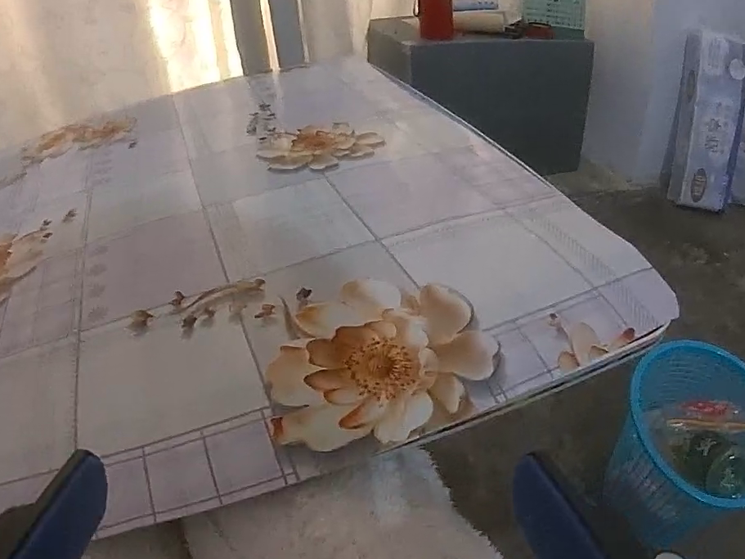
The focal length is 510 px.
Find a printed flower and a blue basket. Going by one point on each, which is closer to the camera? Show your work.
Printed flower: pixel (382, 362), depth ≈ 24.3 cm
Blue basket: pixel (663, 506), depth ≈ 45.3 cm
Compare the depths: 24.3 < 45.3
Answer: printed flower
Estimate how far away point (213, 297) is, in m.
0.299
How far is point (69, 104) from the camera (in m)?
1.037
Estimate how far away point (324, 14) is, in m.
1.026
